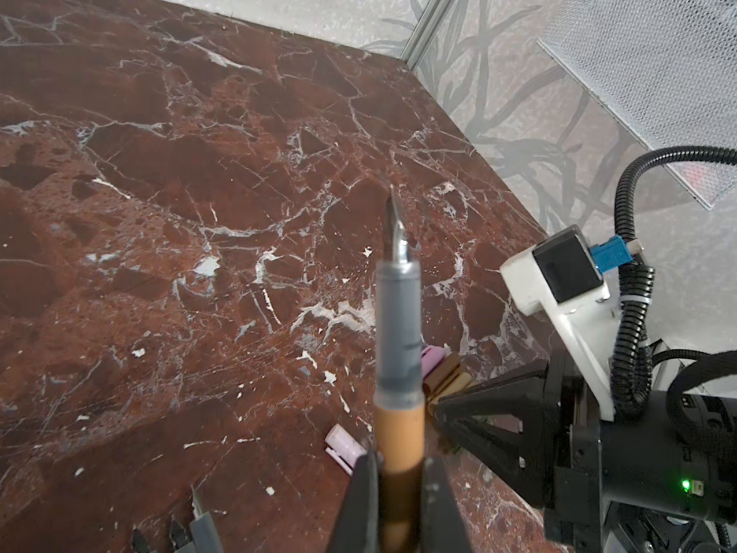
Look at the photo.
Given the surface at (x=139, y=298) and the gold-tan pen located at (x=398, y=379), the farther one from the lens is the surface at (x=139, y=298).
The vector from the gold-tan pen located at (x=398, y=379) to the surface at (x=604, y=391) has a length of 6.3 in.
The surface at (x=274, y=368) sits 11.6 in from the camera.
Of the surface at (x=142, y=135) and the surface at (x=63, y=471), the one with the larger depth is the surface at (x=142, y=135).
